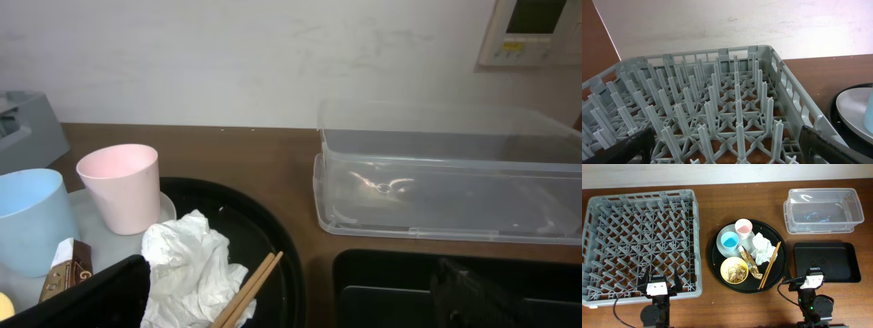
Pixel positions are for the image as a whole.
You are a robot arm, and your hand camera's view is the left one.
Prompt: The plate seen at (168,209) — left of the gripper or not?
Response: yep

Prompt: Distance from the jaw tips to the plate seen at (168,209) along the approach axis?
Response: 23.2cm

